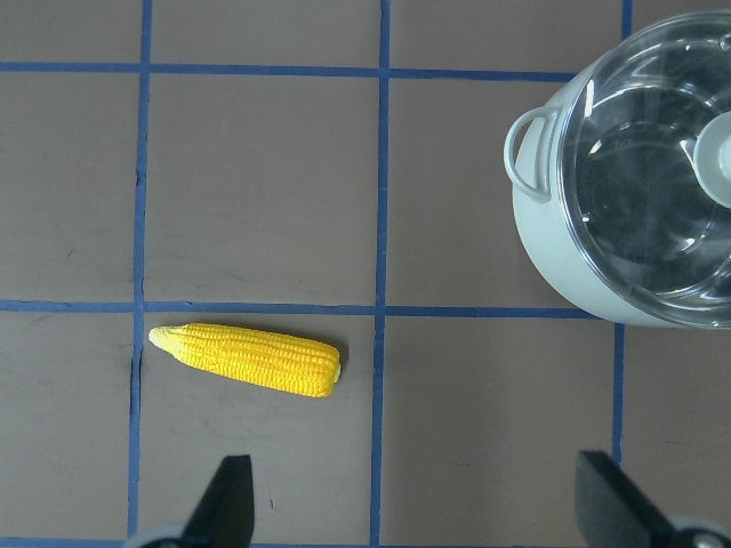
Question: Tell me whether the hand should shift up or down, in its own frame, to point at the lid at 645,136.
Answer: up

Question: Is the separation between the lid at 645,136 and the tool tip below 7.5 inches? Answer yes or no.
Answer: no

